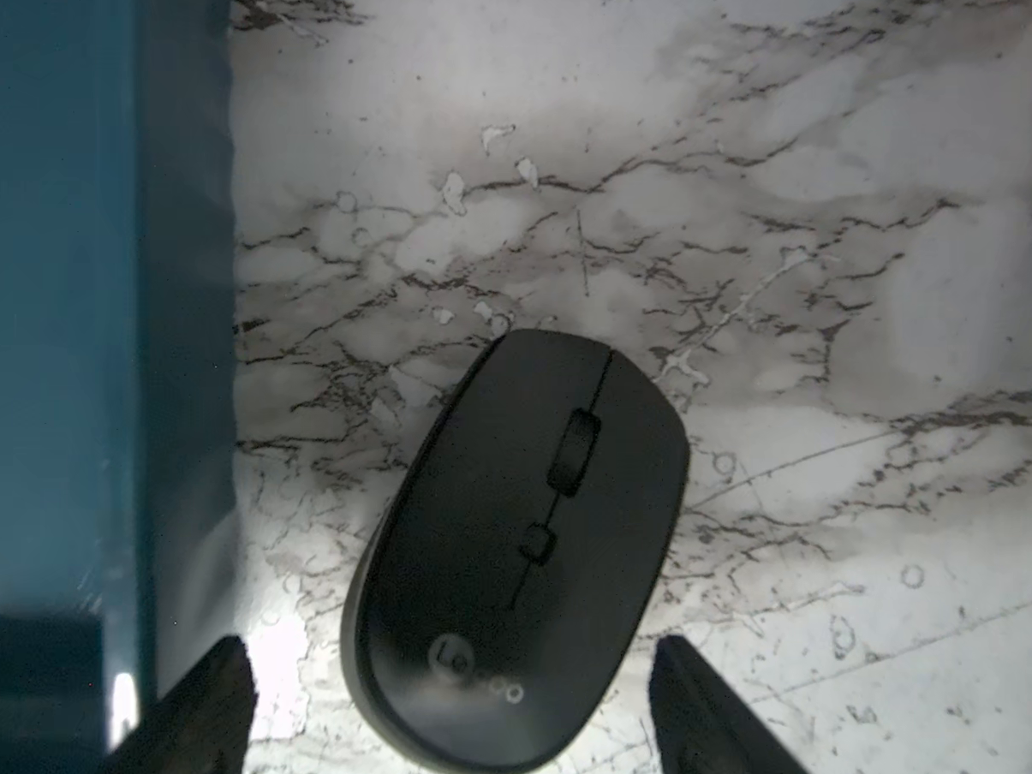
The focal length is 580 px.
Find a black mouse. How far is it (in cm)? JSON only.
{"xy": [504, 581], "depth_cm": 11.6}
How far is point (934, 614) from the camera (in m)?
0.144
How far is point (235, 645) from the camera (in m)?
0.090
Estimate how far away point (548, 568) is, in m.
0.117
